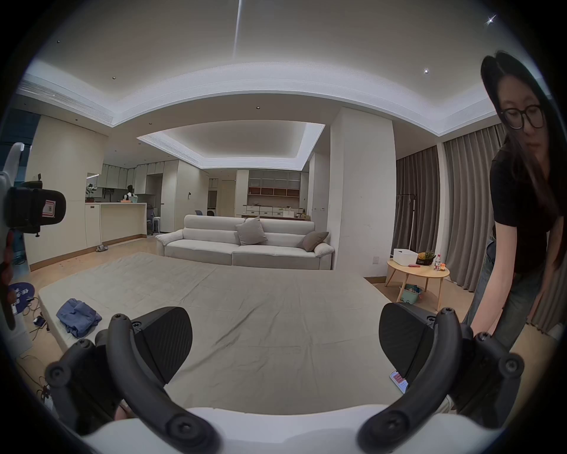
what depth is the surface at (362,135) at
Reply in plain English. Seen from the camera, the surface at (362,135) lies at a depth of 182.2 cm.
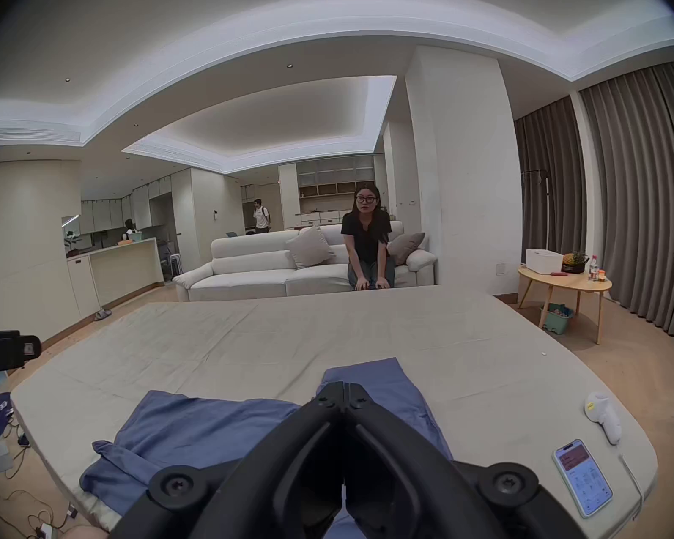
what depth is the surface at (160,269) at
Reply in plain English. Seen from the camera, the surface at (160,269) lies at a depth of 391.6 cm.
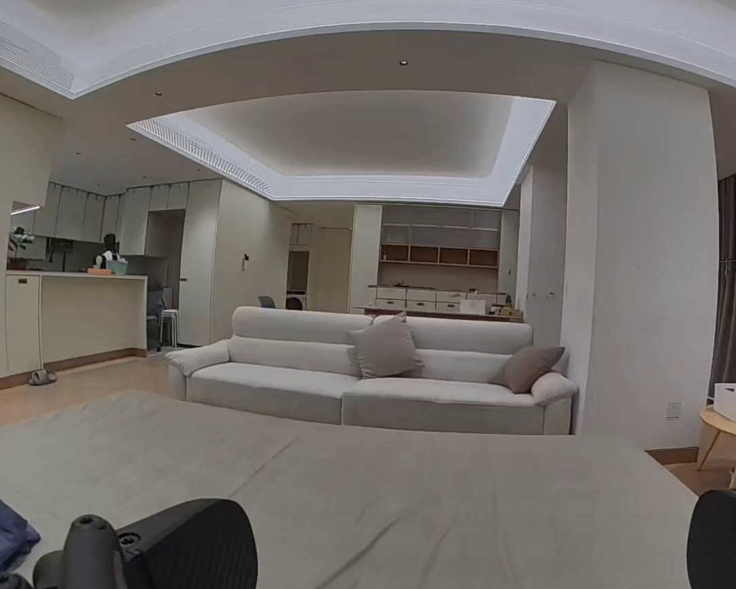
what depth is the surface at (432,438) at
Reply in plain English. Seen from the camera, the surface at (432,438) lies at a depth of 114.0 cm.
